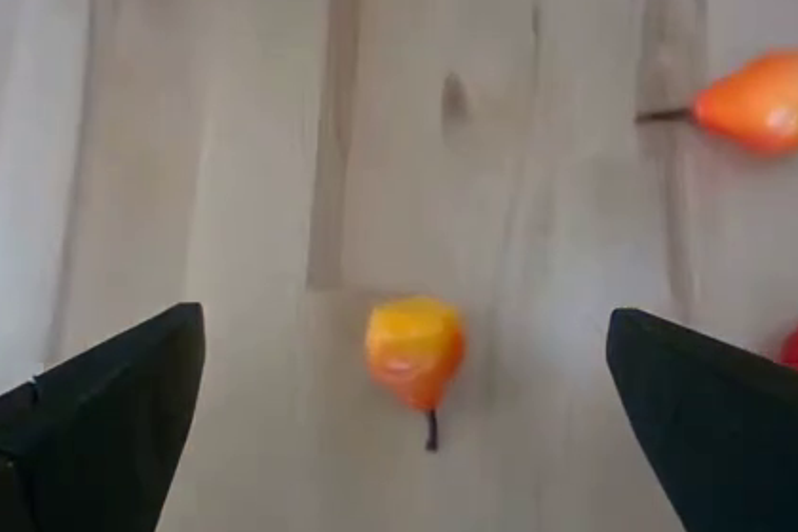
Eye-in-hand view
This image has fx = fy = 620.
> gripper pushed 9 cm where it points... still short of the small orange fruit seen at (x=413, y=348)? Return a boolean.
false
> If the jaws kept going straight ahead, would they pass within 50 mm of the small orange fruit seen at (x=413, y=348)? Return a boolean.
true
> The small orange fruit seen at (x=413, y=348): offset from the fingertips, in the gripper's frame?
0.6 cm right; 3.5 cm down; 5.2 cm forward
